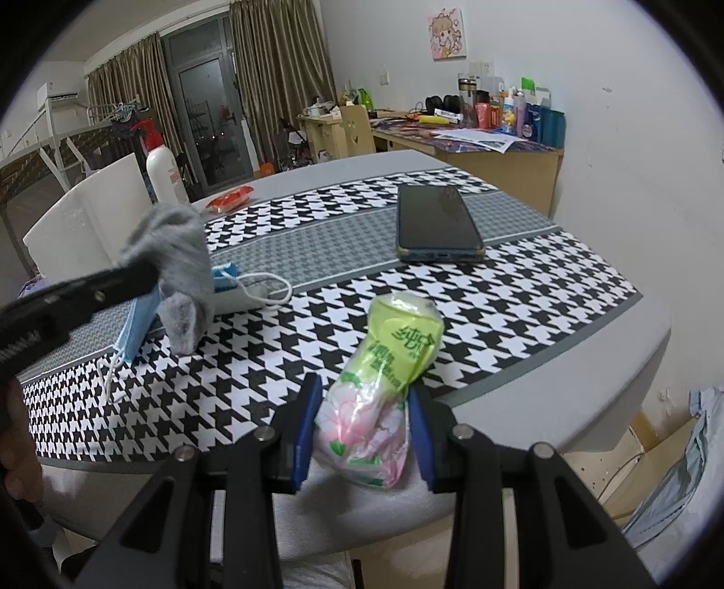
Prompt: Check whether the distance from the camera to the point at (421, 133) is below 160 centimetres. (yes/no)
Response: yes

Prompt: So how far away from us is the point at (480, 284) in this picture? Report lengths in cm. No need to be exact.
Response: 20 centimetres

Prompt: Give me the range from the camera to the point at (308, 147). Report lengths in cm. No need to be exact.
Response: 262 centimetres

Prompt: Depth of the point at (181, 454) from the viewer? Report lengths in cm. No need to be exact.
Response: 6 centimetres

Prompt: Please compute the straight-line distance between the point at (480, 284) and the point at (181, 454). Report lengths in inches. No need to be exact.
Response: 8 inches

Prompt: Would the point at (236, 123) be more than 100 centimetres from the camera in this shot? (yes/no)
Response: yes

